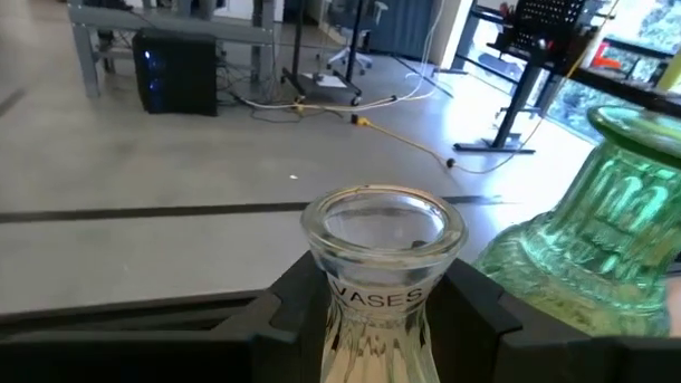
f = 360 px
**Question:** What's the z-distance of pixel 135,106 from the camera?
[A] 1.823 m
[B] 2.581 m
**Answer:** B

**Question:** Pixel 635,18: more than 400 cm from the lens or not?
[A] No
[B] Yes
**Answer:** A

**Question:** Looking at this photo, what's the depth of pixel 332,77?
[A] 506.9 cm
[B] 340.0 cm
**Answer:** B

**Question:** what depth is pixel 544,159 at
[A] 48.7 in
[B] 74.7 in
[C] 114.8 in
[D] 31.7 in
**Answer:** C

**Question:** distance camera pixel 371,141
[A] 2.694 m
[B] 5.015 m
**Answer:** A

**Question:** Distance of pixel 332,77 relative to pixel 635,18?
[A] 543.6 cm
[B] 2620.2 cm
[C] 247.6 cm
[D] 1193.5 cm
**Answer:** C

